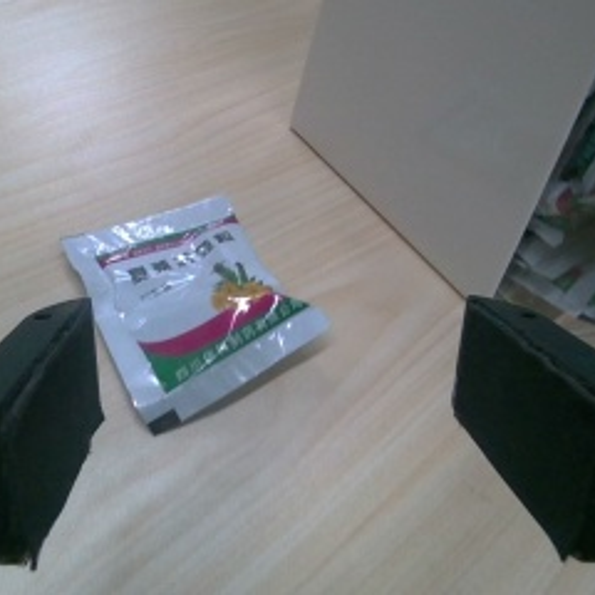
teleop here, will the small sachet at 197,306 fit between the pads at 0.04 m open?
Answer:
No.
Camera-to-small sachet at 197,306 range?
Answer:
Roughly 0.188 m from the viewpoint.
